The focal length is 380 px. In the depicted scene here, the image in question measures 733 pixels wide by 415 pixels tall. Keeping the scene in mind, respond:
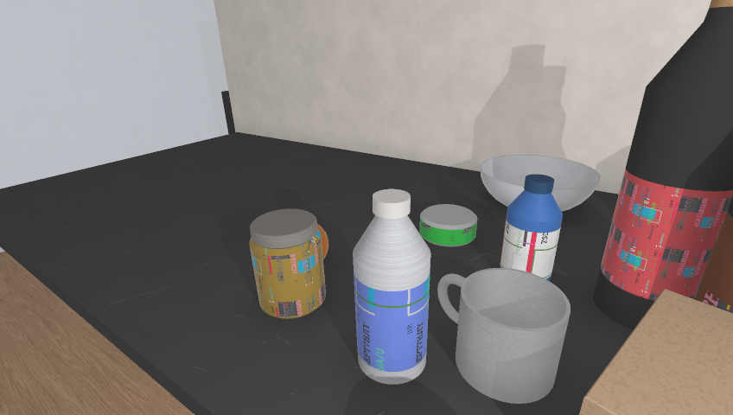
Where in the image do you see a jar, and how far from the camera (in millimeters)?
(288, 263), 390 millimeters

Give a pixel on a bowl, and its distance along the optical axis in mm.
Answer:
(538, 165), 743 mm

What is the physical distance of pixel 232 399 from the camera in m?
0.330

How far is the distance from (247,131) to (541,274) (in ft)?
3.582

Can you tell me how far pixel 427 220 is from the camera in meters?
0.563

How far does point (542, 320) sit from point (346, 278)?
0.233 m

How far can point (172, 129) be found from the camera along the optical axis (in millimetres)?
2361

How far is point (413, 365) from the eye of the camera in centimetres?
33.7

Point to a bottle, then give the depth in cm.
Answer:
(391, 292), 30.0 cm

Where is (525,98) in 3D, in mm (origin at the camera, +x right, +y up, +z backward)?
(313, 216, -759)

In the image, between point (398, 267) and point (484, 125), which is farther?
point (484, 125)

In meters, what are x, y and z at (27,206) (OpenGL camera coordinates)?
(-0.664, 0.003, -0.752)

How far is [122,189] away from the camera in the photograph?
0.823m

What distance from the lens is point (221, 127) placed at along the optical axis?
2.570 metres

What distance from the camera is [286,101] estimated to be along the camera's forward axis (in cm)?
114.0

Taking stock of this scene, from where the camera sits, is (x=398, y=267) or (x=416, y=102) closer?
(x=398, y=267)

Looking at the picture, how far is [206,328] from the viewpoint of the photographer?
414 millimetres

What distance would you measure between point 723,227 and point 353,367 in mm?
325

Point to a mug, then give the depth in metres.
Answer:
[502,347], 0.300 metres

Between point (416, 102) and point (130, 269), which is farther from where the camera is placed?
point (416, 102)

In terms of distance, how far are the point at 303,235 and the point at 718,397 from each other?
12.81 inches
